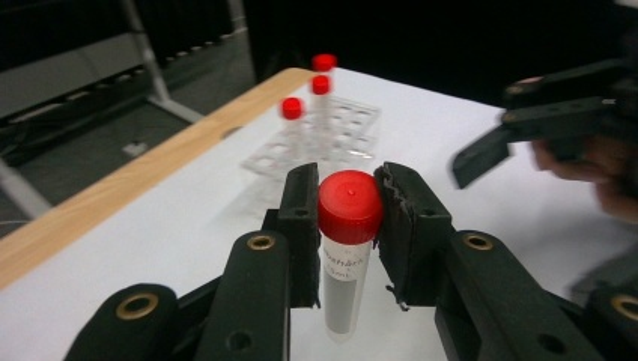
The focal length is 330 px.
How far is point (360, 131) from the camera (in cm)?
34.9
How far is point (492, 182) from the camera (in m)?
0.385
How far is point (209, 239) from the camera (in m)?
0.335
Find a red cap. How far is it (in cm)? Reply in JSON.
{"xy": [351, 208], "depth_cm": 8.7}
